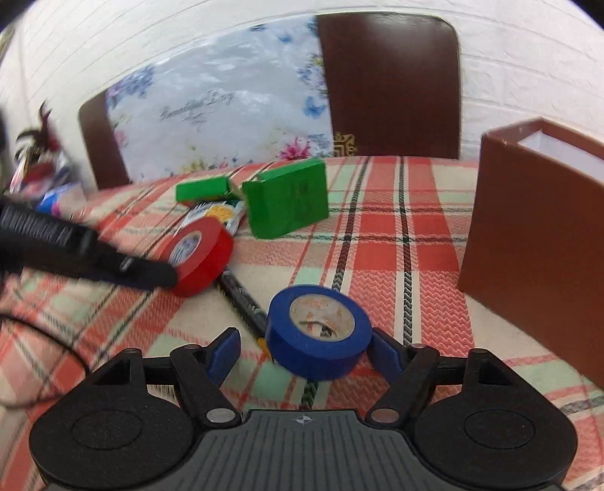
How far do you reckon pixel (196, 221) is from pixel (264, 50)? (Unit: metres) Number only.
0.310
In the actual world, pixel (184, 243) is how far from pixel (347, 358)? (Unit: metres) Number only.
0.164
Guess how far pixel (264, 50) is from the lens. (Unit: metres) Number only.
0.330
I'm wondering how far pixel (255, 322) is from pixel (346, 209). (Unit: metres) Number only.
0.156
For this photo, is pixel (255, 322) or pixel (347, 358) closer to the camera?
pixel (347, 358)
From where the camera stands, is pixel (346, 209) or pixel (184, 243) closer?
pixel (184, 243)
